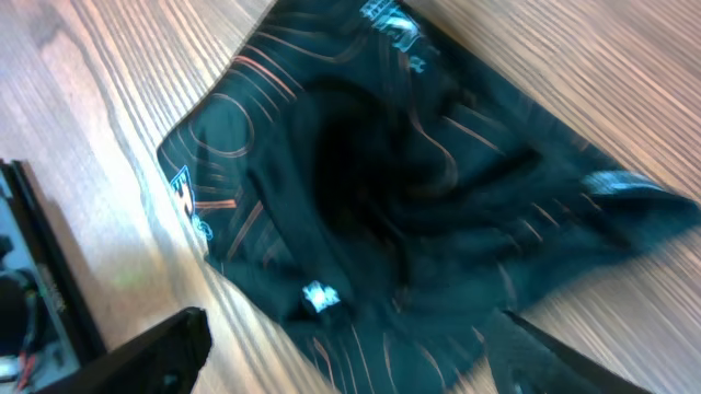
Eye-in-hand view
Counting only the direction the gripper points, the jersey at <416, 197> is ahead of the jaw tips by 109 mm.
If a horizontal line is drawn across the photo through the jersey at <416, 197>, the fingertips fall below it.
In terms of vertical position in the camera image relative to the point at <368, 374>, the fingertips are further up.
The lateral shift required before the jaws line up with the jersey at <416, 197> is 38 mm to the right.
